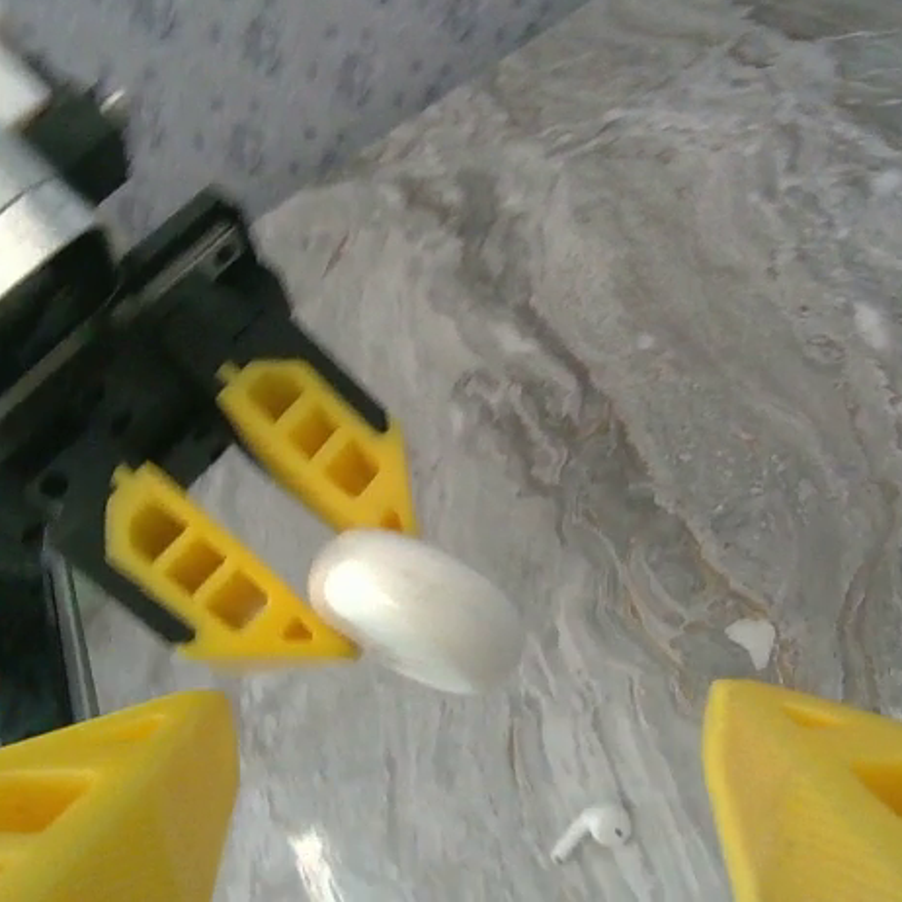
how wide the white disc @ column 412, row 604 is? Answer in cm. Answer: 2.6 centimeters
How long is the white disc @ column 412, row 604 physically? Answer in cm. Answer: 4.6 centimeters
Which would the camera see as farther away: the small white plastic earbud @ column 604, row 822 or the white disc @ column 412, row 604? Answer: the small white plastic earbud
